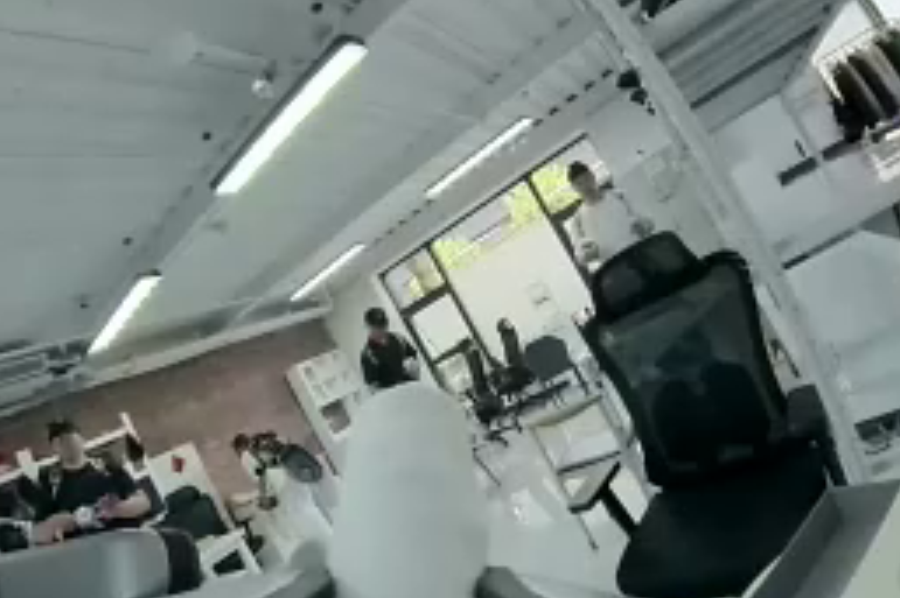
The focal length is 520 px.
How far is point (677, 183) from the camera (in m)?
5.030
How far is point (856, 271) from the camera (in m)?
1.727
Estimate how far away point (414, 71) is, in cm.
368.0
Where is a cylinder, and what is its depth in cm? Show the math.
Position in the image: (400, 533)
Endpoints: (327, 554), (488, 554)
Apparent size = 488 - 327 = 161 px
True size ~ 3.3 cm
Distance from the camera = focal length * true size / apparent size = 520 * 3.3 / 161 = 10.7 cm
